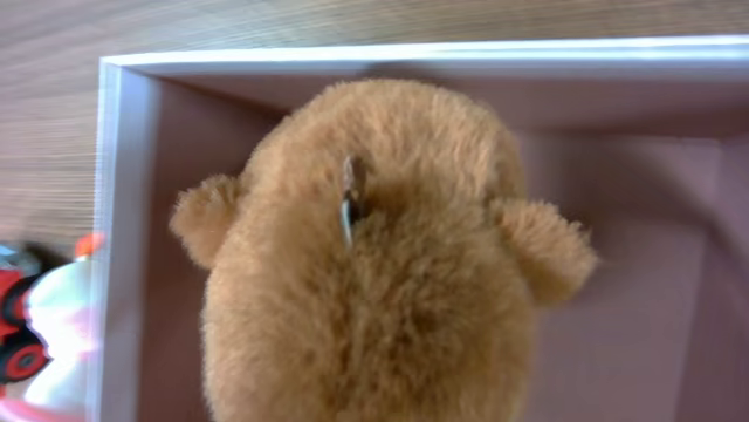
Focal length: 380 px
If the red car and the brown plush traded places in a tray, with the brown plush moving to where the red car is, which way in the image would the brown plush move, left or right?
left
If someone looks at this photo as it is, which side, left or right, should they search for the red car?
left
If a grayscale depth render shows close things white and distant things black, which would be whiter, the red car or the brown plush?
the brown plush
